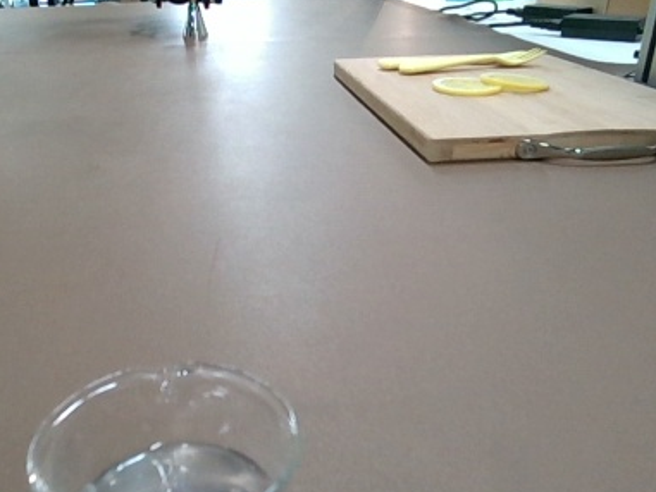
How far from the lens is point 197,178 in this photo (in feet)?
1.408

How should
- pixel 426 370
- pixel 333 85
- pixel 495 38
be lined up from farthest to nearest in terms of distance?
pixel 495 38 → pixel 333 85 → pixel 426 370

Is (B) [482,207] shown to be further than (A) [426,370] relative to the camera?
Yes

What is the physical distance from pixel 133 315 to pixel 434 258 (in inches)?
5.70

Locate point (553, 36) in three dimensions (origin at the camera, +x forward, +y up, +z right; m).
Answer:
(1.079, 0.321, 0.343)

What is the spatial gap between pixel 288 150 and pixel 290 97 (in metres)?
0.174

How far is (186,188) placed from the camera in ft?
1.351

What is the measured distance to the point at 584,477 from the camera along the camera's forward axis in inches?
7.69

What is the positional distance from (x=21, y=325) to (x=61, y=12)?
1.383 m

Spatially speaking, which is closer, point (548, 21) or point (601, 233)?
point (601, 233)

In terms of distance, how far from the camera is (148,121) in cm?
56.1

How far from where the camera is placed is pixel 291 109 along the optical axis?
0.601m

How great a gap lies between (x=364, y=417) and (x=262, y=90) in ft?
1.697

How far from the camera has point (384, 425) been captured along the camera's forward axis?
21.2 centimetres

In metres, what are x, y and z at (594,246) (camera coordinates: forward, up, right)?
(0.344, -0.001, 0.130)

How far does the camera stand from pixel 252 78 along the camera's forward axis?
2.420ft

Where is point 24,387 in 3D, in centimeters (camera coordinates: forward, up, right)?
(22.1, -5.0, -10.6)

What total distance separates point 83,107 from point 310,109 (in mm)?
213

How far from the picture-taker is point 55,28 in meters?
1.202

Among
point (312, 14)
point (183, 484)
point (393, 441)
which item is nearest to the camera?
point (183, 484)

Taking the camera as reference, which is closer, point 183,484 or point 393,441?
point 183,484

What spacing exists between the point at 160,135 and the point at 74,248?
21.9cm

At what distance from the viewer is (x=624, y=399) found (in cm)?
22.9
